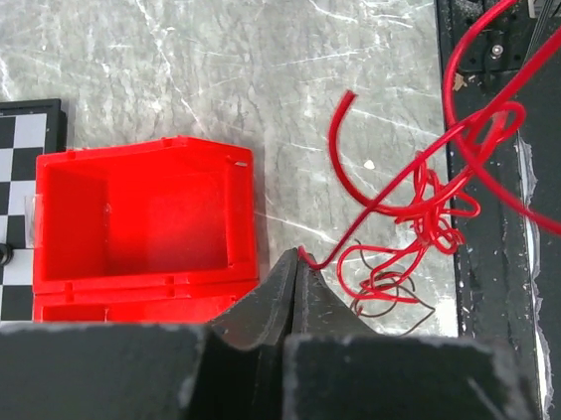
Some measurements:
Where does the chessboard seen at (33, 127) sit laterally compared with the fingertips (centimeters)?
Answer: Left by 29.5cm
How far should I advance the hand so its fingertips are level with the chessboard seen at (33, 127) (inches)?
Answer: 9.6in
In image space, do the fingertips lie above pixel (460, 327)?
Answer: Yes
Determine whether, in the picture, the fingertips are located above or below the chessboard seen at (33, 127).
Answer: Below
